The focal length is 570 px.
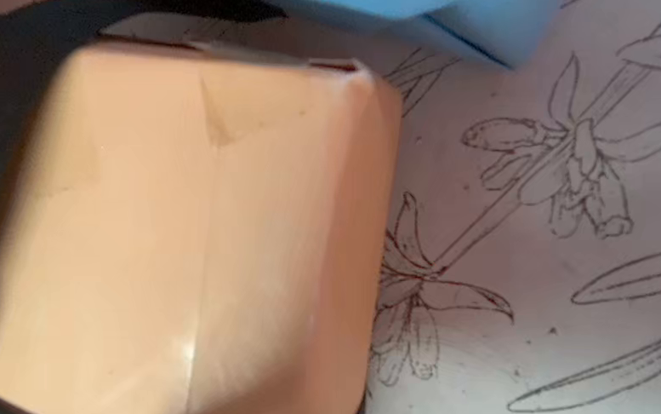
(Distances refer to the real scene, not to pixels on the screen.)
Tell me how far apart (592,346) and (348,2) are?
97 millimetres

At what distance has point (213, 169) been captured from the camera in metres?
0.090

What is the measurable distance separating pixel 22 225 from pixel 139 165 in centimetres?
2.8

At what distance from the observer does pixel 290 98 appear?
0.283 ft

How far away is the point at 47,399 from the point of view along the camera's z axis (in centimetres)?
10.2

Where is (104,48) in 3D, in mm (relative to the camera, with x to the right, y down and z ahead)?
(-40, -26, 95)

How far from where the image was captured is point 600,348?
0.479 feet

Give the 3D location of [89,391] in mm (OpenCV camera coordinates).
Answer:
(-44, 31, 100)

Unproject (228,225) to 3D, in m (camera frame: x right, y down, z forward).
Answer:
(-0.017, 0.003, 0.090)

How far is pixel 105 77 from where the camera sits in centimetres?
9.3

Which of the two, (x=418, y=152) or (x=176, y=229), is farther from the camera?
(x=418, y=152)

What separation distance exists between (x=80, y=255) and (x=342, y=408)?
56mm

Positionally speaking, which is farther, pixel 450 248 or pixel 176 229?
pixel 450 248

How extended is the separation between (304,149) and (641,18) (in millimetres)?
94

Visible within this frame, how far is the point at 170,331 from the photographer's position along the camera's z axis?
0.094m

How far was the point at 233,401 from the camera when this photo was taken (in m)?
0.093

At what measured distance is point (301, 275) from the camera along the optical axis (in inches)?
3.49

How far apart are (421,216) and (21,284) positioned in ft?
0.315

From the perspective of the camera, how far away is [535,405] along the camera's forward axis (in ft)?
0.493

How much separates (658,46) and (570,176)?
32mm
